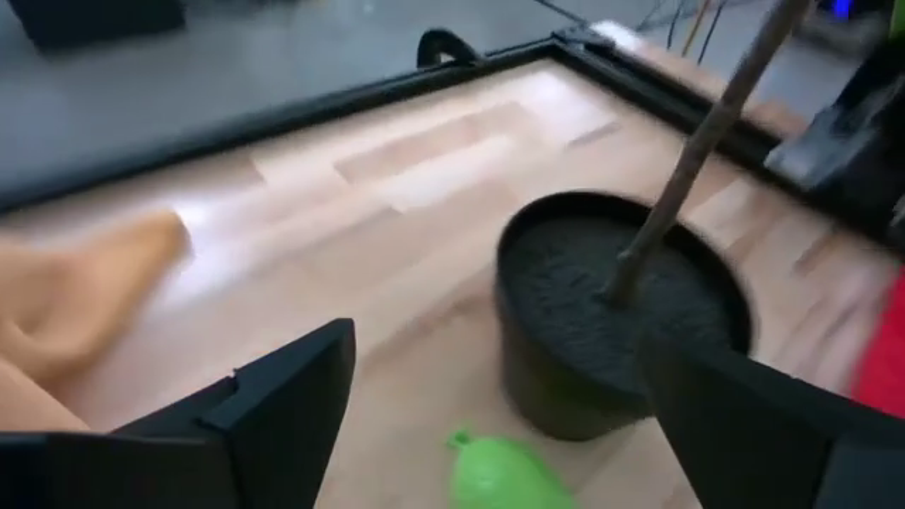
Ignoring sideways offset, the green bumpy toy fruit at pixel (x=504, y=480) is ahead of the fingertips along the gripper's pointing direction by 9.8cm.
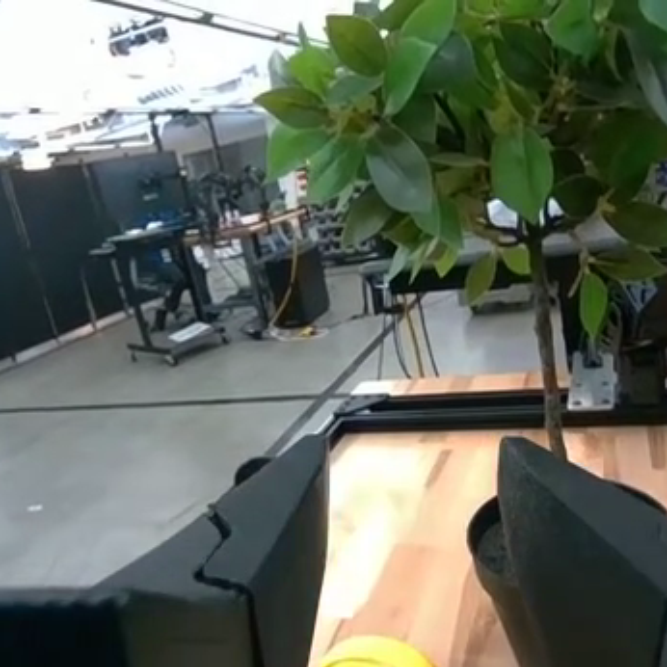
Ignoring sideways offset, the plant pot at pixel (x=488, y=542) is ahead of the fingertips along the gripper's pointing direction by 27.6cm.
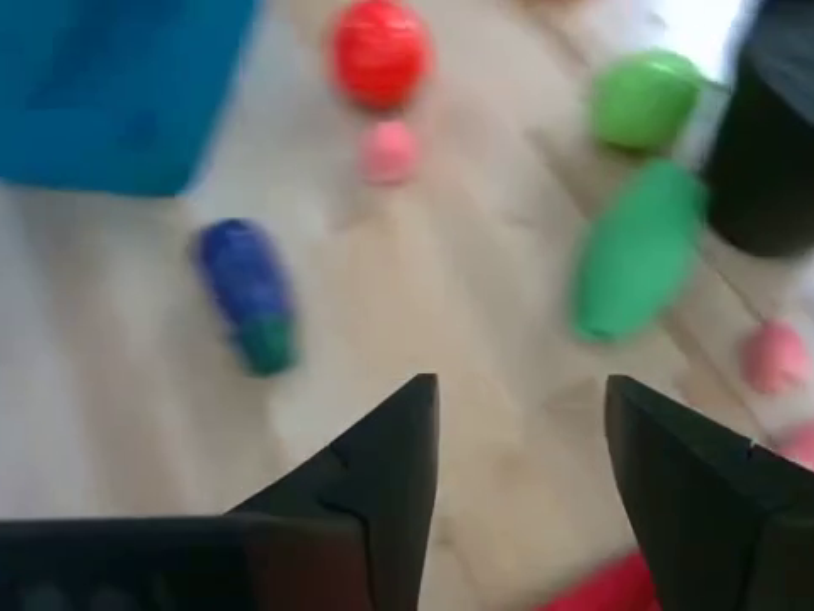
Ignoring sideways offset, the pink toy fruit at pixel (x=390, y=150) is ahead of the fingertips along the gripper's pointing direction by 19.8cm.
